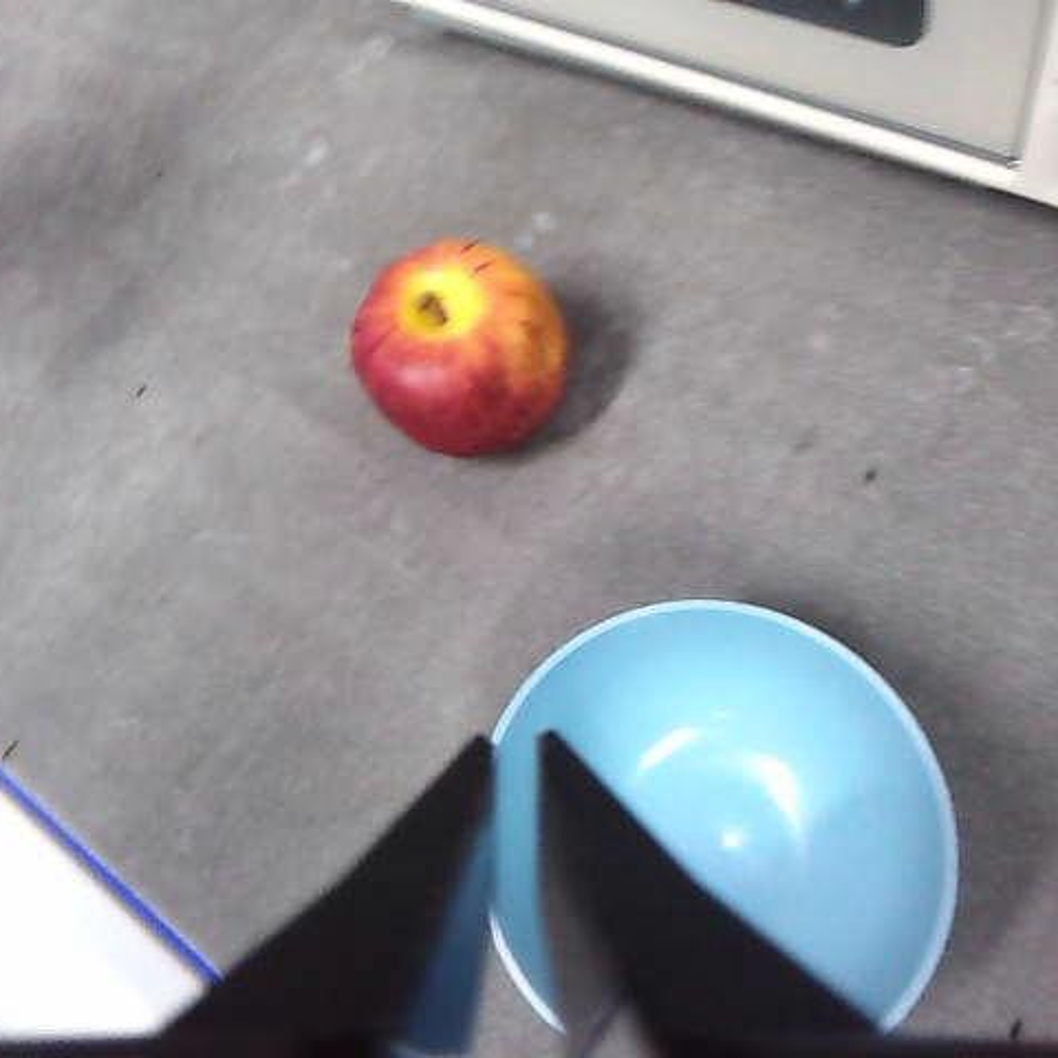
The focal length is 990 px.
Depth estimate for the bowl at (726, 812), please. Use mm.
Close to 302 millimetres.
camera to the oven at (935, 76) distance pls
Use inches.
Maybe 12.3 inches.
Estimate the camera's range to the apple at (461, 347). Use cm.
Its depth is about 32.1 centimetres.
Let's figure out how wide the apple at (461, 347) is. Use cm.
7.6 centimetres
